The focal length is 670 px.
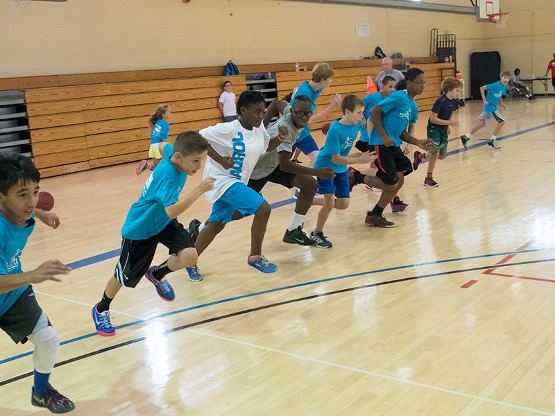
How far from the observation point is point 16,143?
11852 millimetres

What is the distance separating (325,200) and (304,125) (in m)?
0.79

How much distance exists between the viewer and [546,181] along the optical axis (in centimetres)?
878

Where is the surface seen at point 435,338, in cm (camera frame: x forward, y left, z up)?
(386, -88, -73)

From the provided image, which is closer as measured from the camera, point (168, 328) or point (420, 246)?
point (168, 328)

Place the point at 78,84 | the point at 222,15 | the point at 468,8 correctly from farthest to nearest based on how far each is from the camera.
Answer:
the point at 468,8 → the point at 222,15 → the point at 78,84

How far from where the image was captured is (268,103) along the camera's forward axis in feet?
56.8

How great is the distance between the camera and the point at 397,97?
6670 mm

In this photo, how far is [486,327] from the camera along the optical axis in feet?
13.1

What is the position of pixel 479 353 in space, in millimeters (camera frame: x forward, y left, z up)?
(3625, -1054, -763)

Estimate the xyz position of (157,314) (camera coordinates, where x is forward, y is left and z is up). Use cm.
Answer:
(448, 81, -72)

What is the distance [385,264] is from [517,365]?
6.60 ft

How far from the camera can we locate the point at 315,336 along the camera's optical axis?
3969mm

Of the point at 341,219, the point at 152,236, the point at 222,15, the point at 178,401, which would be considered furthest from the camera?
the point at 222,15

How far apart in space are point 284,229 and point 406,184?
116 inches

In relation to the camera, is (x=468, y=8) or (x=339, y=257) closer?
(x=339, y=257)

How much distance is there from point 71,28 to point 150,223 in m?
9.93

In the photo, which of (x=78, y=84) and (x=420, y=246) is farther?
(x=78, y=84)

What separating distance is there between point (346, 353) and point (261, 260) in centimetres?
179

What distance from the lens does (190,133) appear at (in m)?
3.96

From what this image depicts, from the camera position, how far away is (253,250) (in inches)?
214

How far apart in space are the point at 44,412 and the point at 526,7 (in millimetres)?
26675

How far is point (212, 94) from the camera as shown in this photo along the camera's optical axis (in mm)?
15231
